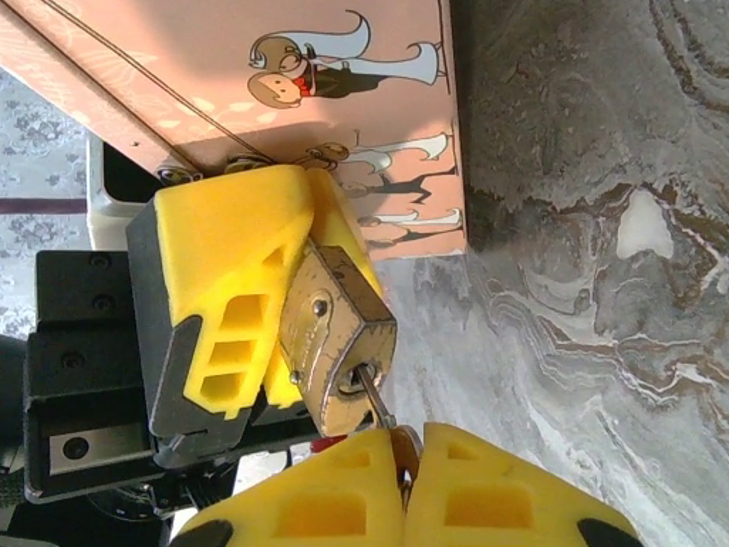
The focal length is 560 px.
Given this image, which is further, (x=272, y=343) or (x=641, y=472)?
(x=641, y=472)

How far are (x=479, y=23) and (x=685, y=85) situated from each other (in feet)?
0.49

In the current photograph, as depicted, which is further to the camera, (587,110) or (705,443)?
(587,110)

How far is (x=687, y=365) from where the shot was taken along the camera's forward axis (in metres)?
0.12

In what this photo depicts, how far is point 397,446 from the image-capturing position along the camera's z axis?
0.09m

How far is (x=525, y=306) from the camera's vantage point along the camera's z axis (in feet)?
0.65

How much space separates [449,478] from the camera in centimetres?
7.4

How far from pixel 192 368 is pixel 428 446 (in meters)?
0.05

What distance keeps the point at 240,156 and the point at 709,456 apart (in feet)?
0.39

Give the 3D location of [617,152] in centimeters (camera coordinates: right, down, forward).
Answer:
(6.8, -3.2, 14.4)

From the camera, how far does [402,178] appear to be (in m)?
0.16

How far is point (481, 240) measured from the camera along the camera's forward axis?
0.793ft

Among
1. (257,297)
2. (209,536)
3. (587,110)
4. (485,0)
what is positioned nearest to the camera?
(209,536)

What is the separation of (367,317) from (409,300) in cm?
27.2

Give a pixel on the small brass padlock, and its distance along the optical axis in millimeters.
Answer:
[337,334], 99 millimeters

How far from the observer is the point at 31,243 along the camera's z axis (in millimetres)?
633

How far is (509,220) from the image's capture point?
0.21 m

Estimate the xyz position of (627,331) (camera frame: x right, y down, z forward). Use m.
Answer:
(0.068, 0.015, 0.140)

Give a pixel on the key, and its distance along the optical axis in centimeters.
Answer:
[401, 441], 8.6 centimeters
